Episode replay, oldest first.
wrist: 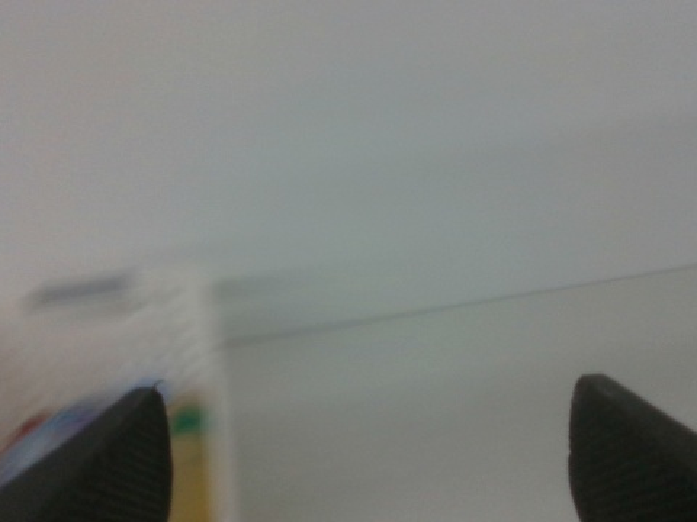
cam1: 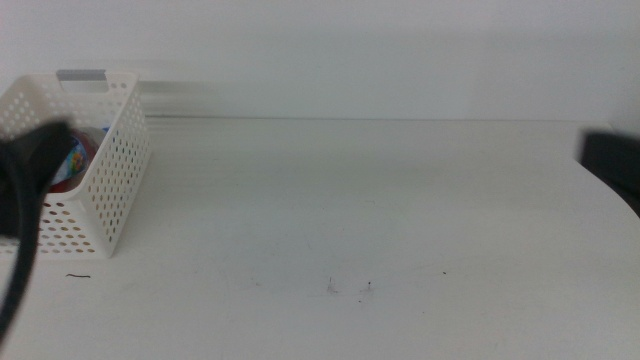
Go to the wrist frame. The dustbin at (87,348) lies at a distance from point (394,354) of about 0.263 m.
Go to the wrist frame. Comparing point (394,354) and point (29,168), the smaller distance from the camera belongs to point (29,168).
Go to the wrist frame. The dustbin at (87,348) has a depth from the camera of 0.510 m.
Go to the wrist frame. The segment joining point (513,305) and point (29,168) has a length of 0.448 m.
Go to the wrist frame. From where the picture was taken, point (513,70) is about 0.545 m away.
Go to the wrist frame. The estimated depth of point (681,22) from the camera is 0.549 m.
